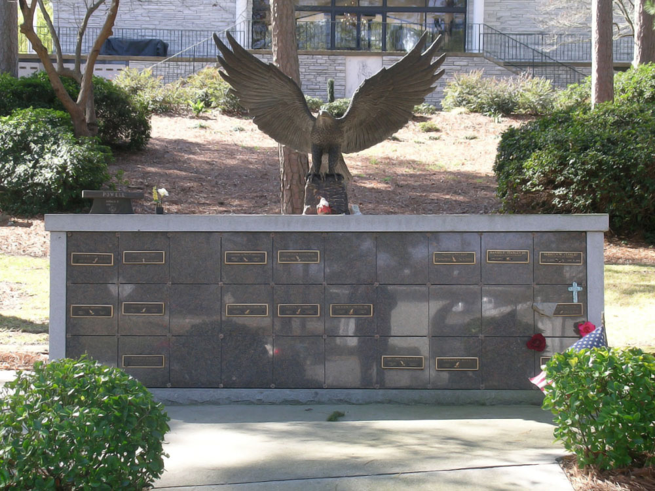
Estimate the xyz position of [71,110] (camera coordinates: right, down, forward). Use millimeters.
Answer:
(-5324, -2815, 14359)

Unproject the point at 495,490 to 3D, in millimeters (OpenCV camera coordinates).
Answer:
(970, 1416, 3982)

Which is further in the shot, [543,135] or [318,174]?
[543,135]

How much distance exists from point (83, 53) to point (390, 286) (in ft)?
69.6

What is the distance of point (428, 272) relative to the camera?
6520 mm

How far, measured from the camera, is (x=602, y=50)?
48.4 ft

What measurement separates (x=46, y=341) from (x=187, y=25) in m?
19.5

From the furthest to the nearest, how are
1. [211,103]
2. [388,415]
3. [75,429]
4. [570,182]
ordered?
[211,103] → [570,182] → [388,415] → [75,429]

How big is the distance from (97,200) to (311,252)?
2143 millimetres

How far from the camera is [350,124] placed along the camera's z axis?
7.08 m

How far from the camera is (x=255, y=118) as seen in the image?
23.2ft

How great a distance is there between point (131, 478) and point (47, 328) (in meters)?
5.96

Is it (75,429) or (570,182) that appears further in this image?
(570,182)

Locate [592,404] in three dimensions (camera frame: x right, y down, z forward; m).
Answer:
(1.51, 0.91, 3.94)

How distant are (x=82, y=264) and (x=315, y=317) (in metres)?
2.27

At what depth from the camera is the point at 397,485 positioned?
410 centimetres

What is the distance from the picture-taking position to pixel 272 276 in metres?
6.55

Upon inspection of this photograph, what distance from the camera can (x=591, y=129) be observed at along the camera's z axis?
485 inches

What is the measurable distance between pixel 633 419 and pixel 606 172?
8573 millimetres

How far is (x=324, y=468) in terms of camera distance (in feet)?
14.4

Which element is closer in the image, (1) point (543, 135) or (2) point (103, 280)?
(2) point (103, 280)

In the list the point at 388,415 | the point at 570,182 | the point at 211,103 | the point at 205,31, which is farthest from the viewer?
the point at 205,31

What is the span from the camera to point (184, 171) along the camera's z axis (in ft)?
51.9
